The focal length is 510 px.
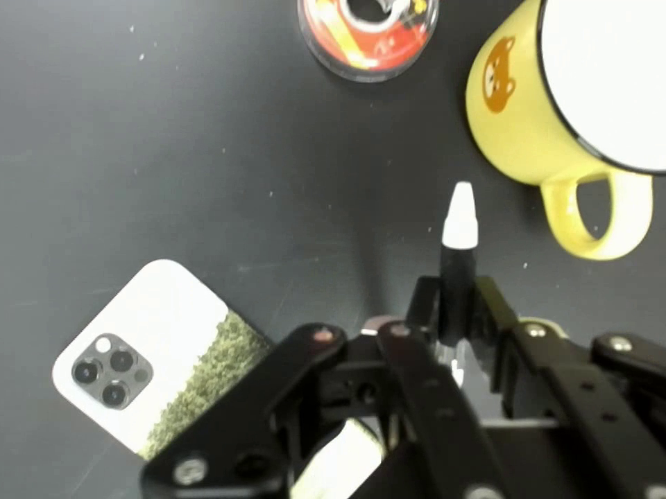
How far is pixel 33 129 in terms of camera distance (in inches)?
9.27

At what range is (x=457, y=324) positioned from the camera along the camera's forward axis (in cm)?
16.2

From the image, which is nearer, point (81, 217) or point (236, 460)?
point (236, 460)

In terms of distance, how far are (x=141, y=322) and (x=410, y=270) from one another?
130 mm

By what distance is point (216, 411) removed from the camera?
98mm

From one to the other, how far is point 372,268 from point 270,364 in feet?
0.482

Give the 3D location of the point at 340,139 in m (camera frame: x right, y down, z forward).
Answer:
(0.004, -0.054, 0.252)

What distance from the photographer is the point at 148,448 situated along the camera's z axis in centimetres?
23.6

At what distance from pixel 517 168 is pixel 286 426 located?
0.193 metres

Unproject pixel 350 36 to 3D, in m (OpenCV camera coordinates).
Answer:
(0.008, -0.099, 0.236)

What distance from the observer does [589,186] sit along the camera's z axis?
26.8 cm

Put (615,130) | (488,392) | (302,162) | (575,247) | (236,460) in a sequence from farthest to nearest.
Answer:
(302,162) → (575,247) → (615,130) → (488,392) → (236,460)

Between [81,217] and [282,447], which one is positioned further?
[81,217]

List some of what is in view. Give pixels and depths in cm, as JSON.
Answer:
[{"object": "yellow cylindrical mug", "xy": [522, 135], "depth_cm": 21.0}]

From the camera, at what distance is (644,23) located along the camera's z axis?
0.176 m

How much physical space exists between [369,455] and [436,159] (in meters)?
0.149

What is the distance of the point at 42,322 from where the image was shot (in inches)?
9.34

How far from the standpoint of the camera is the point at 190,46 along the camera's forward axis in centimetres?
24.3
